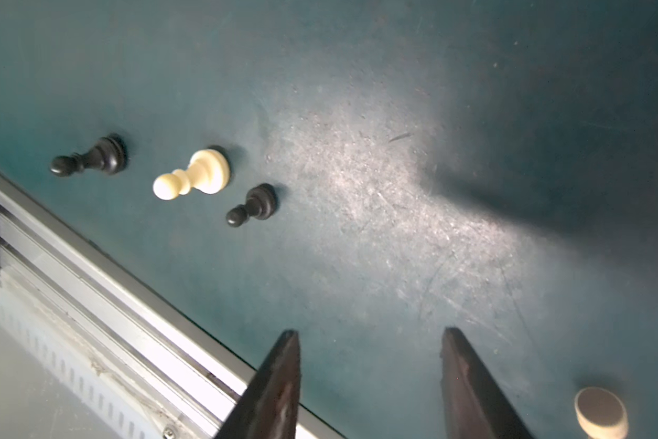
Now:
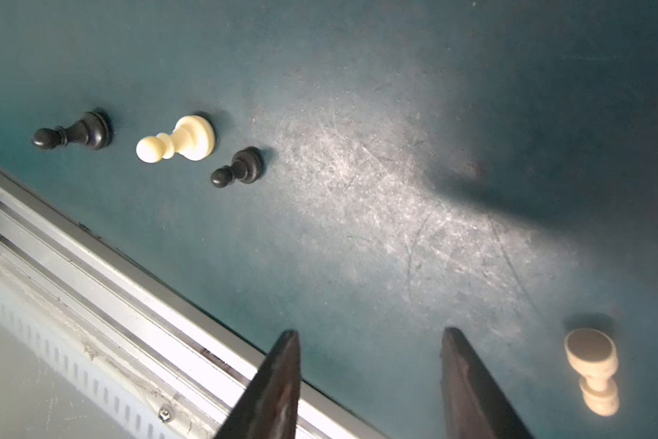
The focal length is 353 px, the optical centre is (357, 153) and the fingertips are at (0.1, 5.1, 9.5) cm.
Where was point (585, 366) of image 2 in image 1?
[595, 429]
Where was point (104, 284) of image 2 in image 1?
[111, 302]
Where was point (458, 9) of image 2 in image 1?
[479, 69]
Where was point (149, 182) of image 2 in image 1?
[162, 209]
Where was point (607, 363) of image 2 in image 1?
[617, 428]
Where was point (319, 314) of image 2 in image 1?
[327, 350]
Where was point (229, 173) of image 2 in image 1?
[244, 212]
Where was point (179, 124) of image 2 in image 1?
[194, 158]
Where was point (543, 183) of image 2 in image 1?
[559, 243]
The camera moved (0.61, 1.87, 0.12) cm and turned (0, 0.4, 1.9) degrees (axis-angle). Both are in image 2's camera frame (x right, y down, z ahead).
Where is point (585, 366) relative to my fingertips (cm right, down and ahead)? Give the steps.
Match in image 1: (595, 429)
Lens distortion: small, but non-square pixels can throw off triangulation
Depth ≈ 12.7 cm
Right of the camera ≈ 8.2 cm
Down from the camera ≈ 7.2 cm
From the fingertips = (right, down, depth) − fingertips = (8.2, 7.2, 12.7) − (0.1, 5.1, 9.5) = (8.1, 2.1, 3.2) cm
Between the fingers? no
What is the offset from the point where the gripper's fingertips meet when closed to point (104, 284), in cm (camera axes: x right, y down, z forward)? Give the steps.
Match in image 1: (111, 302)
Lens distortion: small
Without the rotation = (111, 302) rotated by (0, -0.4, -1.9) degrees = (112, 311)
Parallax in y = 311 − 284 = 27 px
Pixels from centre = 311 − 153 = 158 px
Depth = (focal length × move down − pixels from centre × move ahead) ÷ parallax = (353 × 1.87 − 158 × 0.12) ÷ 27 = (660.11 − 18.96) ÷ 27 = 641.15 ÷ 27 = 23.7 cm
Right of the camera ≈ -17.1 cm
Down from the camera ≈ 8.2 cm
From the fingertips = (right, down, depth) − fingertips = (-17.1, 8.2, 23.7) − (0.1, 5.1, 9.5) = (-17.2, 3.1, 14.2) cm
Between the fingers? no
